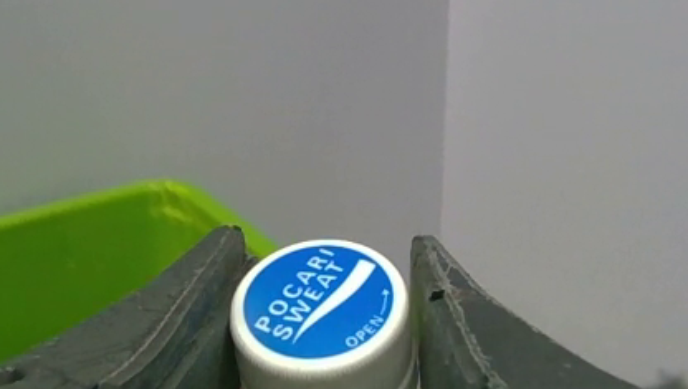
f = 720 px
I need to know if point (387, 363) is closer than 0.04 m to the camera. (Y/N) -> N.
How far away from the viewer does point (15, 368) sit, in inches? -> 3.1 in.
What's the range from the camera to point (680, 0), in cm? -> 69.6 cm.
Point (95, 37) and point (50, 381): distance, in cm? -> 58.6 cm.
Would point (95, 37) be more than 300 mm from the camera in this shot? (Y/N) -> Y.
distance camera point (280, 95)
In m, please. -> 0.760 m.
